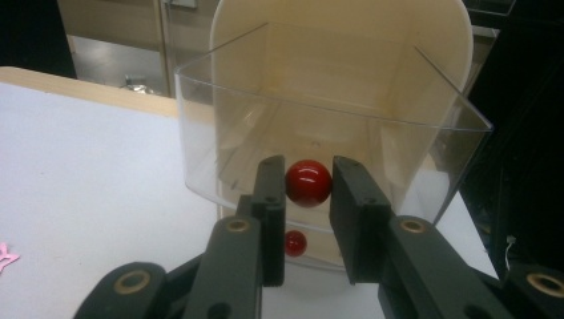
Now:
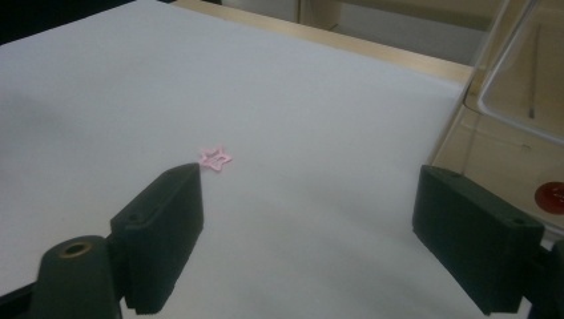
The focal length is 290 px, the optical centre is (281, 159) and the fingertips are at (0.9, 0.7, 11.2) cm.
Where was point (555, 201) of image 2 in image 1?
[291, 247]
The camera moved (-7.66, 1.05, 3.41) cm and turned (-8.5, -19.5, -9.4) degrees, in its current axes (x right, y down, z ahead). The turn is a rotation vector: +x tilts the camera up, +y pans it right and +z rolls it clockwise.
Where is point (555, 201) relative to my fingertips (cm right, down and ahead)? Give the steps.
In image 1: (291, 247)
Lens distortion: small
Without the rotation = (291, 247) rotated by (8.5, 19.5, 9.4) degrees = (381, 214)
Parallax in x = 381 - 555 = -174 px
Pixels from centre = 381 - 281 = 100 px
Depth = (focal length · move right - pixels from centre · move ahead) / parallax = (290 · (-7.66) - 100 · 3.41) / (-174) = (-2221.4 - 341) / (-174) = -2562.4 / (-174) = 14.7 cm
Right of the camera = (x - centre x) · depth / focal length = (555 - 281) · 14.7 / 290 = 13.9 cm
Down from the camera = (y - centre y) · depth / focal length = (201 - 159) · 14.7 / 290 = 2.1 cm
From the fingertips = (right, down, depth) - fingertips = (13.9, 2.1, 14.7) - (0.9, 0.7, 11.2) = (13.0, 1.4, 3.5) cm
If I closed now, would that point be between the fingertips? no
